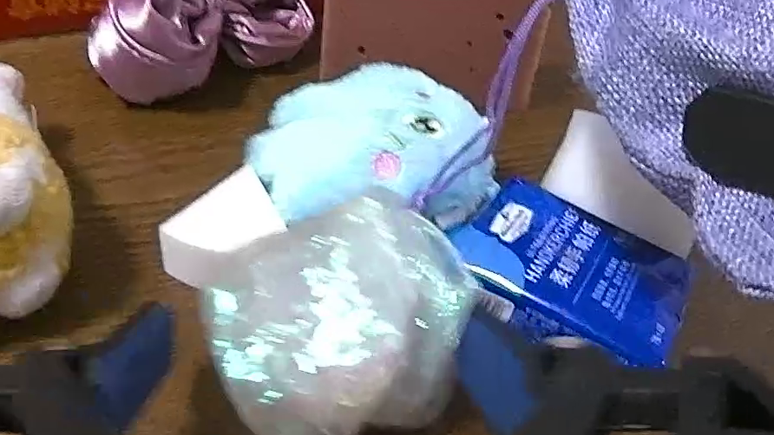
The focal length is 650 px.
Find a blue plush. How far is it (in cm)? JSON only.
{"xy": [370, 139], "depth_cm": 21.4}
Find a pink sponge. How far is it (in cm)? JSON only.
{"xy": [431, 9], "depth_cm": 27.1}
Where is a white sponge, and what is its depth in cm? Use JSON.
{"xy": [214, 234], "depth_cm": 19.6}
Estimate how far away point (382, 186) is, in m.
0.203
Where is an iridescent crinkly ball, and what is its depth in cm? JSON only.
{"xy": [336, 321], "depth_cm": 12.9}
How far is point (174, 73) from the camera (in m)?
0.266
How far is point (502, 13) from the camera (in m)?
0.271
